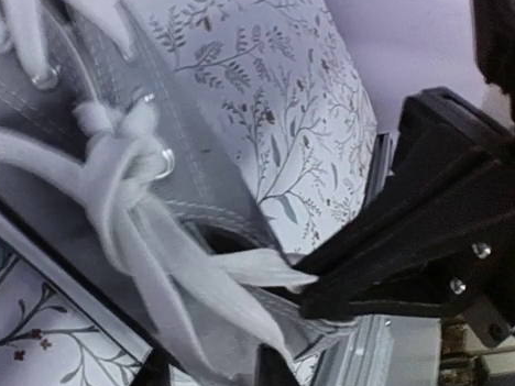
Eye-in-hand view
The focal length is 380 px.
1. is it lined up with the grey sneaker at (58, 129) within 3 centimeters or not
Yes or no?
no
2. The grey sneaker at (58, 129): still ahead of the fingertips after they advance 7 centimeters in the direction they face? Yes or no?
no
